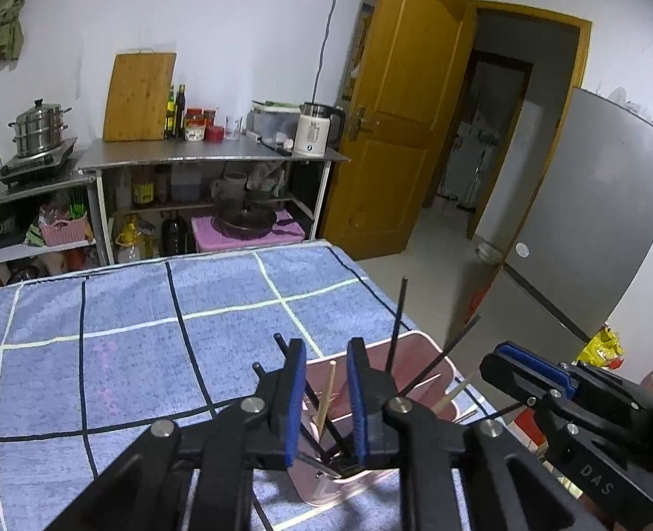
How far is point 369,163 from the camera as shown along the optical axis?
5.085 feet

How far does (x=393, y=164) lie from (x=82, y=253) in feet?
5.561

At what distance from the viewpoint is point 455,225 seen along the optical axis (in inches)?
121.64

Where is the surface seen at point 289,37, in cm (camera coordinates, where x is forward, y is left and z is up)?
(122.4, 19.3, 120.1)

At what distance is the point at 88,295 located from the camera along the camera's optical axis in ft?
1.209

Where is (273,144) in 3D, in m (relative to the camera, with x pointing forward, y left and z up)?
(1.302, 0.248, 0.567)

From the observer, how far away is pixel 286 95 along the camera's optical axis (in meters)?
1.436

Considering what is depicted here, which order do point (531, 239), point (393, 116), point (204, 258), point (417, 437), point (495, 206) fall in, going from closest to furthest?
point (417, 437) → point (204, 258) → point (531, 239) → point (393, 116) → point (495, 206)

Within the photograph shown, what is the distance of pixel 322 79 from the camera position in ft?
4.831

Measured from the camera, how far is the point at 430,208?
3.331m

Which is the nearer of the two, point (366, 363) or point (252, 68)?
point (366, 363)

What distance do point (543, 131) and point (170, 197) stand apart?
289.8cm

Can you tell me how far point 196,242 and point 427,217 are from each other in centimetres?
247.2

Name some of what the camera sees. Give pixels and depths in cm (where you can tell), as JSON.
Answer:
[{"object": "wooden chopstick", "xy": [326, 398]}, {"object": "blue checked cloth", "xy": [135, 349], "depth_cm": 32.8}]

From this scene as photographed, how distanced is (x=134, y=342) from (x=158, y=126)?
3.917 ft

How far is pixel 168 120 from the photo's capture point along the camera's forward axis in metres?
1.143

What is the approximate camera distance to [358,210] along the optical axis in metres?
1.710

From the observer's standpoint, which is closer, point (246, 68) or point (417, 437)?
point (417, 437)
